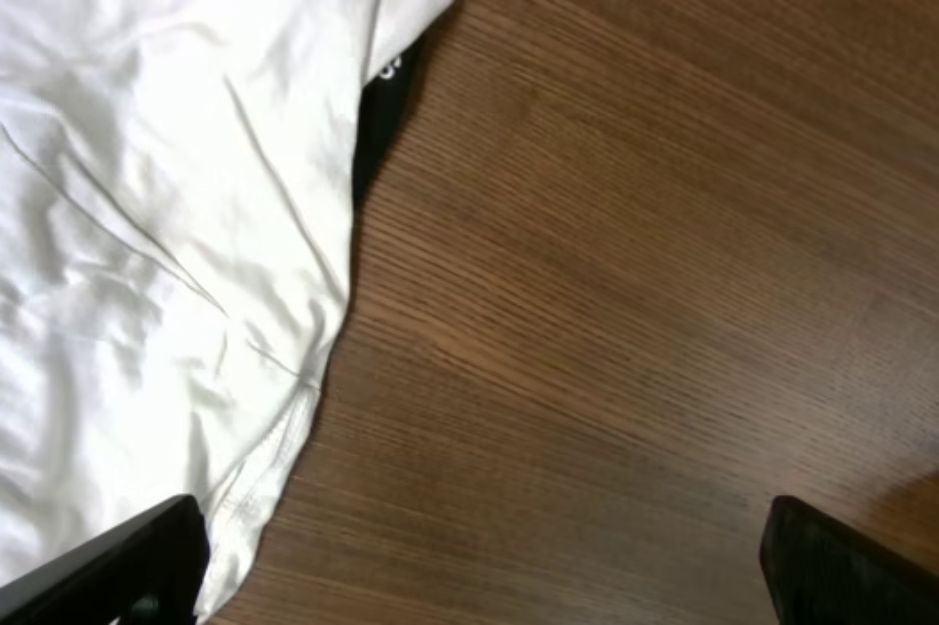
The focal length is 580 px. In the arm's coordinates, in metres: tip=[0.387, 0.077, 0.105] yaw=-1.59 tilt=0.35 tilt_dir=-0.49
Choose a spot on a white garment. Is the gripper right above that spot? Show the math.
White garment: pixel (139, 123)
Spot straight below the gripper: (433, 367)
Error right in the picture ≈ -0.085 m
Error up in the picture ≈ 0.077 m
Picture right, in the arm's axes = (cos(yaw), sin(yaw)) = (cos(-1.59), sin(-1.59)) = (-0.019, -1.000)
Picture up, in the arm's axes = (-sin(yaw), cos(yaw)) = (1.000, -0.019)
Move = error right * picture right + error up * picture up = -0.085 * (-0.019, -1.000) + 0.077 * (1.000, -0.019) = (0.079, 0.084) m
Goal = tip + move = (0.387, 0.077) + (0.079, 0.084) = (0.466, 0.161) m
Length of the move = sqrt(0.079^2 + 0.084^2) = 0.115 m
Lined up (within 0.02 m)? 0.115 >= 0.02, so no
